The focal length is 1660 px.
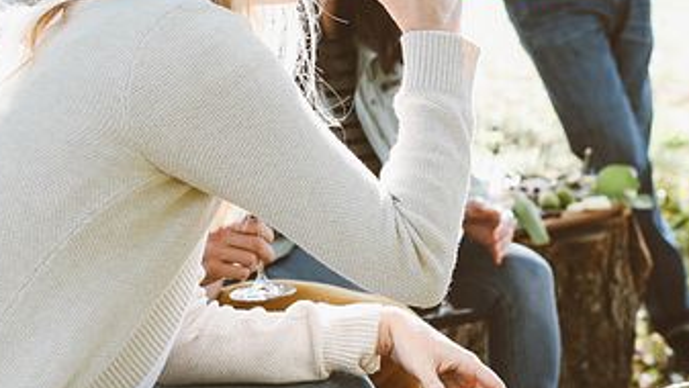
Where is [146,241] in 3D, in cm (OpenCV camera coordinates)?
(-21, 5, 175)

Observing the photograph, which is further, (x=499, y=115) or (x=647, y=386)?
(x=499, y=115)

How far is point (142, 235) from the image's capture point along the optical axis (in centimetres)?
174

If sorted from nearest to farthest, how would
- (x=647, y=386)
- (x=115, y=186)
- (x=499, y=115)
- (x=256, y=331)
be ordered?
1. (x=115, y=186)
2. (x=256, y=331)
3. (x=647, y=386)
4. (x=499, y=115)

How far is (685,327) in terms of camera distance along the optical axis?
4261mm

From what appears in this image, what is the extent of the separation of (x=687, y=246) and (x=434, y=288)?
3942mm

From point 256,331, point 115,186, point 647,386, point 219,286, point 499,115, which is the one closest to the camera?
point 115,186

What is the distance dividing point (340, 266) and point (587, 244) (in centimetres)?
213

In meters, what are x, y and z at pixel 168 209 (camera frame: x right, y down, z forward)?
(-0.18, 0.02, 1.76)

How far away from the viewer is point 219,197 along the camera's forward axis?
1.74m

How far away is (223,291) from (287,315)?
0.48 m

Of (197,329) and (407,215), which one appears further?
(197,329)

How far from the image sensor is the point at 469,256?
129 inches

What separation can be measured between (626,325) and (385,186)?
2263 millimetres

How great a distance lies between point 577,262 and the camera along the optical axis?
3794 millimetres

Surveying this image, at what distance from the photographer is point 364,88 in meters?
3.24

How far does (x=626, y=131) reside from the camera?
13.5 feet

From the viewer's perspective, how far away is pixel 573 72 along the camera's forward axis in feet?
13.5

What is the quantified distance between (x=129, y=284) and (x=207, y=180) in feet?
0.44

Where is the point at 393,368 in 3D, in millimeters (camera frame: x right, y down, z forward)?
(69, 245, 2328)

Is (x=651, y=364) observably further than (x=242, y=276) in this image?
Yes

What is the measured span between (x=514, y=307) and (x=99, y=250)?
1.64 m

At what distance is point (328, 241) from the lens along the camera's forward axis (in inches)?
68.0
